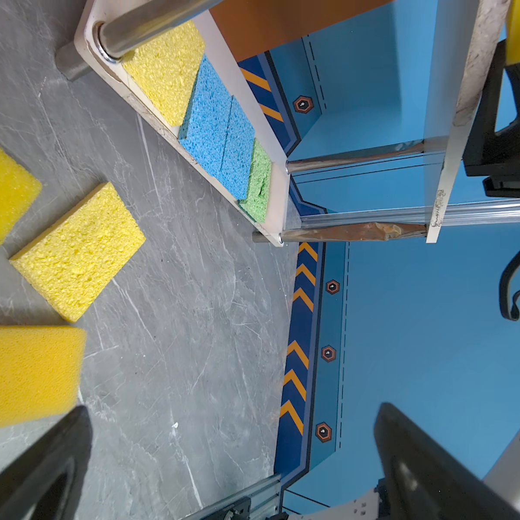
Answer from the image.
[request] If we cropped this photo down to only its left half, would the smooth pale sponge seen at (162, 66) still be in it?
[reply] Yes
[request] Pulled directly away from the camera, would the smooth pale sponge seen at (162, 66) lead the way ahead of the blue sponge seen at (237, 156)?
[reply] No
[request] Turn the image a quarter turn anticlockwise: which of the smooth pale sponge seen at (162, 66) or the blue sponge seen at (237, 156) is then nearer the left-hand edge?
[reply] The smooth pale sponge
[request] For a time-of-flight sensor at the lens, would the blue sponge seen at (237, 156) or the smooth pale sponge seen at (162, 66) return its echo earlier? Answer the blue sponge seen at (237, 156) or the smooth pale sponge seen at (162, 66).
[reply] The smooth pale sponge
